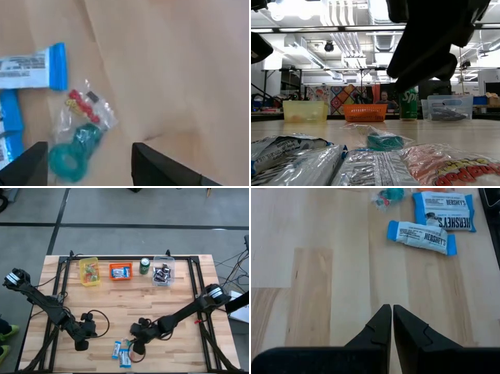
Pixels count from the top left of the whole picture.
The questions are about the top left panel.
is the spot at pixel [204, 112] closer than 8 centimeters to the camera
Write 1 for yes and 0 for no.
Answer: 0
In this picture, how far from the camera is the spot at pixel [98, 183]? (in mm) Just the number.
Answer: 163
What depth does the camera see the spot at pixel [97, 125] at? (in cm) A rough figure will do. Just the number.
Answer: 17
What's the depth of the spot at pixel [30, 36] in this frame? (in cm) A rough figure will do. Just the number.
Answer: 20
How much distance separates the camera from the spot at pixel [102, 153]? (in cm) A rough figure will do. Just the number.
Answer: 17
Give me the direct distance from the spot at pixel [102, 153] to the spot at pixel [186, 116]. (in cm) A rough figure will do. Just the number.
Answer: 6
